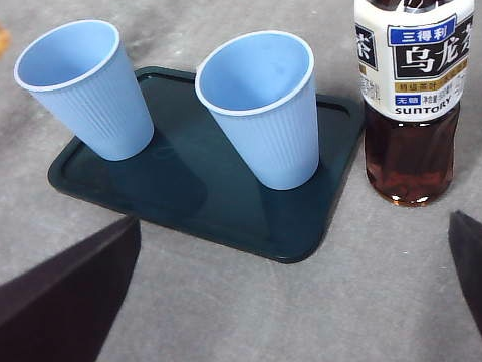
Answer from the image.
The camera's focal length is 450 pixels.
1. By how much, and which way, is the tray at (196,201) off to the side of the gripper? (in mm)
left: 80 mm
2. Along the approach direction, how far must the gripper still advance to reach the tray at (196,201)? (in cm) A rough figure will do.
22 cm
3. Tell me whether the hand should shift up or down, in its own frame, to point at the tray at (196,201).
down
